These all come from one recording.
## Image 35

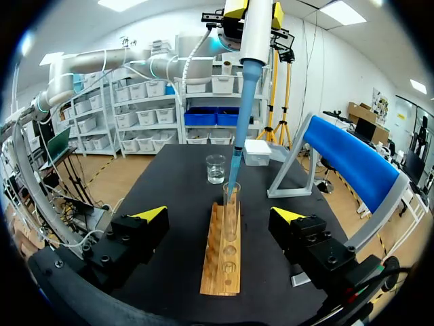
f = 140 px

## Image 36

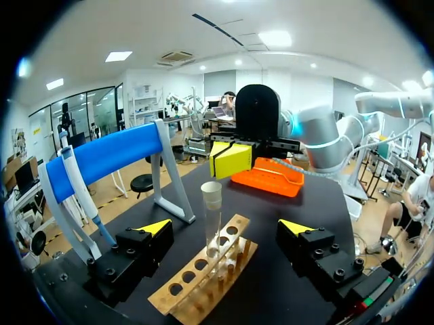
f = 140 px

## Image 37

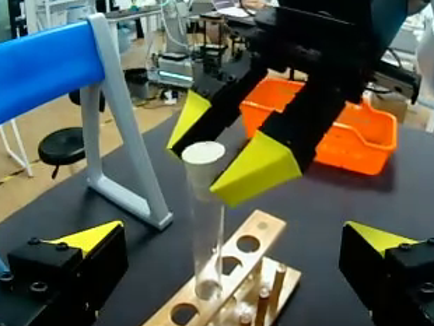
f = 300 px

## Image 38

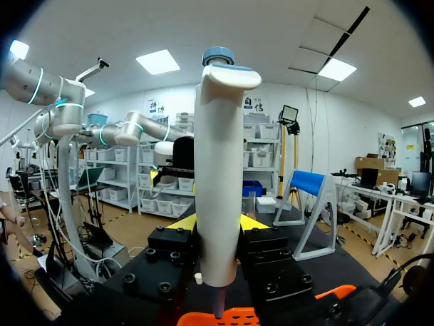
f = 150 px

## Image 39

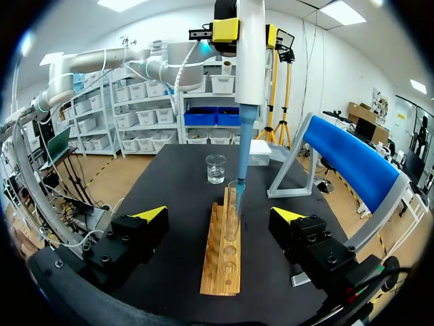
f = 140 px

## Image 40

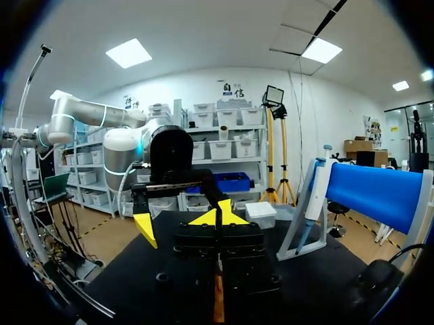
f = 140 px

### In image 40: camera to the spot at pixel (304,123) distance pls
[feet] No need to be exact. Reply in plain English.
The spot at pixel (304,123) sits about 8 feet away.

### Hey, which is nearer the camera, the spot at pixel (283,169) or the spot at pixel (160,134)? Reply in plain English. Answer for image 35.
Looks like the spot at pixel (283,169).

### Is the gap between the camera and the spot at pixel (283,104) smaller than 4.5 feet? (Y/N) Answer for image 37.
Y.

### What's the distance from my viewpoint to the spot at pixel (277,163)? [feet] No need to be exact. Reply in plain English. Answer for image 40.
It's roughly 8 feet from the lens.

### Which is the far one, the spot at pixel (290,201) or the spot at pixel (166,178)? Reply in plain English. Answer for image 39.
The spot at pixel (166,178) is further.

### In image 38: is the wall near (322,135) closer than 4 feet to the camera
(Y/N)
N.

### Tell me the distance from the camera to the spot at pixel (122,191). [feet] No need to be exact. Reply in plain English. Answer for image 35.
5 feet from the camera.

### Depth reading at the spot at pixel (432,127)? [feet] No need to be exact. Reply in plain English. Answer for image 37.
I'd estimate 5 feet.

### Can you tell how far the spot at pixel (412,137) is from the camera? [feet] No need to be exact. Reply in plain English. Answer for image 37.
Depth: 2 feet.

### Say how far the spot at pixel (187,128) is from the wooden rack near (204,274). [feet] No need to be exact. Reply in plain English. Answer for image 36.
Somewhere around 18 feet.

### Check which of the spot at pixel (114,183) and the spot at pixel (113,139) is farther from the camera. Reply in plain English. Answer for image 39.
Probably the spot at pixel (113,139).

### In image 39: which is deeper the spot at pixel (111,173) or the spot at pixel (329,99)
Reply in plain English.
It's the spot at pixel (329,99).

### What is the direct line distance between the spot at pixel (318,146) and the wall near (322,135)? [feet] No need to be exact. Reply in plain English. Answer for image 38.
roughly 1 foot

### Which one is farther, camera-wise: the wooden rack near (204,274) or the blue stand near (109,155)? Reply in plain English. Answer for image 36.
The blue stand sits farther back.

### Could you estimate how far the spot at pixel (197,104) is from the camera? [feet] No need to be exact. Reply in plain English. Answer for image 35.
It's about 7 feet away.

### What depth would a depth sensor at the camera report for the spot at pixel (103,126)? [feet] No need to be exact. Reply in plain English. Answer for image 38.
2 feet or so.

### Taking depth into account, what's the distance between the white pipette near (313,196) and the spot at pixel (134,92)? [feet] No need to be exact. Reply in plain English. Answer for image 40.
approx 10 feet

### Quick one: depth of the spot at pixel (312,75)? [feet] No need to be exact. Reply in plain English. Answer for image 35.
Roughly 6 feet.

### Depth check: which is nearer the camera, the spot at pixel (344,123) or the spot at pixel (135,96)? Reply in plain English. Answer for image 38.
the spot at pixel (344,123)

